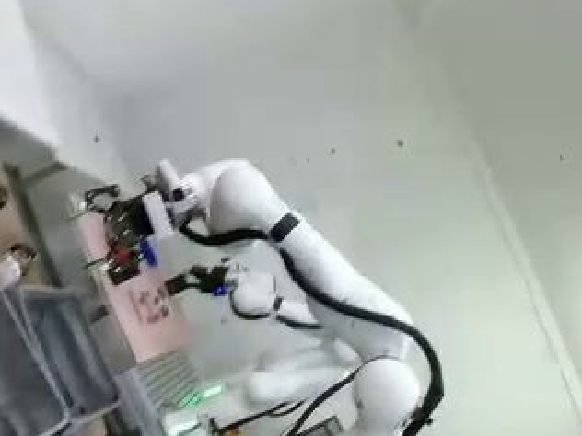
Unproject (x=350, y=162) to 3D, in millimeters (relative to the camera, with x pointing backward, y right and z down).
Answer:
(-4072, 361, -340)

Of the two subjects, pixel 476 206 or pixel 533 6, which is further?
pixel 476 206

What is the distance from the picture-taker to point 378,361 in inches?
40.05

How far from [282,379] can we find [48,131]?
111.6 cm

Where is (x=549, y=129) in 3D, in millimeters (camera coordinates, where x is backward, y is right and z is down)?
(-2933, 1190, -431)

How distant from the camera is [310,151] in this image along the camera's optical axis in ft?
13.443

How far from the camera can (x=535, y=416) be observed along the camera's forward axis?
12.522 feet

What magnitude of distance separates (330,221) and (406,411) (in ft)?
10.138

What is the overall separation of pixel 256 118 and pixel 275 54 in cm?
42.8

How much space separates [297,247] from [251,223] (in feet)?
0.269

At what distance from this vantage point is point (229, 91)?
4145 millimetres

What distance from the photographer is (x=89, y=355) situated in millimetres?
1169

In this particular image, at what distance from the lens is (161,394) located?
7.910 ft

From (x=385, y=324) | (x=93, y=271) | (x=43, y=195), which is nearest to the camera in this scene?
(x=385, y=324)

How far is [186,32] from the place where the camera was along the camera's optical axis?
3.536 metres

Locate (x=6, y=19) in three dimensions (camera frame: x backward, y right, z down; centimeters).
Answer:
(-180.2, -84.8, -59.4)

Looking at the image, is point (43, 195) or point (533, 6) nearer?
point (533, 6)

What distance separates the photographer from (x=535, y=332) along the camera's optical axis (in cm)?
385.2

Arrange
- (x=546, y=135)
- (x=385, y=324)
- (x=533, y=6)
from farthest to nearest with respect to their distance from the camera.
(x=546, y=135) > (x=533, y=6) > (x=385, y=324)

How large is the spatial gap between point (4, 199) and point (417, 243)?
3132mm

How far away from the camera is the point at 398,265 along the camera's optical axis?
157.03 inches

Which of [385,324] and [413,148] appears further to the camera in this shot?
[413,148]

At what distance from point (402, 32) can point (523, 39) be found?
4.491 ft
